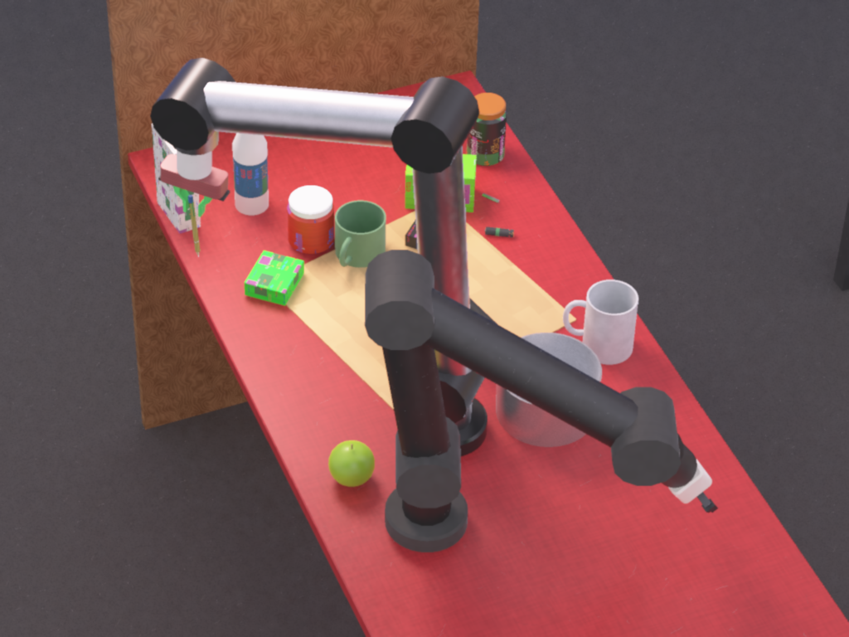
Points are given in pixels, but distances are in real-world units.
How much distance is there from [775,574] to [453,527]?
0.500 m

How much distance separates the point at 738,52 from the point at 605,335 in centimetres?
202.3

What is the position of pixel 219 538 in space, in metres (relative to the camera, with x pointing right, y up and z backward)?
(-0.398, -0.427, -4.729)

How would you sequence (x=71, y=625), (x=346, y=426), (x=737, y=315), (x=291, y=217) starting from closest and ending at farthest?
(x=346, y=426)
(x=291, y=217)
(x=71, y=625)
(x=737, y=315)

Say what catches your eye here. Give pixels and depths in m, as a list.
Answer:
- box (274,278): 4.155 m

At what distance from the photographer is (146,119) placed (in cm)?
439.9

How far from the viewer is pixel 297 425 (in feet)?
12.963

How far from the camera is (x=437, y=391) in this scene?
357.9cm

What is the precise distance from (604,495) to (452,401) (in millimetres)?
286

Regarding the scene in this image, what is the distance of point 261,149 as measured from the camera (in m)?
4.230

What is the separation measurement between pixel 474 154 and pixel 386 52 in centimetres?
27.5

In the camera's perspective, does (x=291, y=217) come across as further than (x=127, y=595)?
No

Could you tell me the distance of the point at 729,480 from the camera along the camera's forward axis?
388.5 centimetres

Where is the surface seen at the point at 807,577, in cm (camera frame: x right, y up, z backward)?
(58.9, -39.8, -374.3)

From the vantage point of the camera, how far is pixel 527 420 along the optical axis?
12.779 ft

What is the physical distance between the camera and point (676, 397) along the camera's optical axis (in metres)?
4.016

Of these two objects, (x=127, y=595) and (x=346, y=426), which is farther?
(x=127, y=595)

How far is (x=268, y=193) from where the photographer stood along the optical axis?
14.172 ft
